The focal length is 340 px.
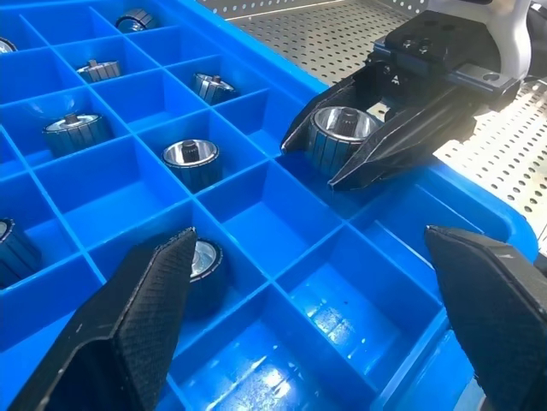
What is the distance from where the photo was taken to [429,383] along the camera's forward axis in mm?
114

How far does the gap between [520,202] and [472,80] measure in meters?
0.203

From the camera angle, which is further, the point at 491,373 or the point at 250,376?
the point at 250,376

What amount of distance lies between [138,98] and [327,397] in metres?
0.220

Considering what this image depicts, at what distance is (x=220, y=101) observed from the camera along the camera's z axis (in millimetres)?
252

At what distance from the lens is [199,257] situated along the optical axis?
153 millimetres

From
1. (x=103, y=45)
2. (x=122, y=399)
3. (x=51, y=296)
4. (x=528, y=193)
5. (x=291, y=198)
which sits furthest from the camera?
(x=528, y=193)

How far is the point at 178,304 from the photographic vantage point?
3.43 inches

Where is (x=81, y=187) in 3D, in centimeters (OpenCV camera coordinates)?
(-10.5, -1.1, 18.2)

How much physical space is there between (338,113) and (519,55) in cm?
8.8

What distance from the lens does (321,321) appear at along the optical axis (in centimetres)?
16.7

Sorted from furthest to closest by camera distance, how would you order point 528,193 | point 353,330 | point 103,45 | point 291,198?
point 528,193
point 103,45
point 291,198
point 353,330

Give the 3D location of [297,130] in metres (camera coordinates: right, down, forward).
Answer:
(0.012, -0.040, 0.174)

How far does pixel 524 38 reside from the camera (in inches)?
6.17

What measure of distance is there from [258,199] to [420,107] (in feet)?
0.339

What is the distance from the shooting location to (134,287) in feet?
0.219

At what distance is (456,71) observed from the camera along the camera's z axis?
0.151 meters

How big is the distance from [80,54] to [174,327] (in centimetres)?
24.3

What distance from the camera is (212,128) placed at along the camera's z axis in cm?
22.0

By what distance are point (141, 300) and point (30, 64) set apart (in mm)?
238

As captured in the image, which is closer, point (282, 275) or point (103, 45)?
point (282, 275)

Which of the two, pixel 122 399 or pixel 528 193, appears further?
pixel 528 193

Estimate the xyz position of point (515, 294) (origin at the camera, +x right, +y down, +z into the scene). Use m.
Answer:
(0.049, 0.017, 0.066)
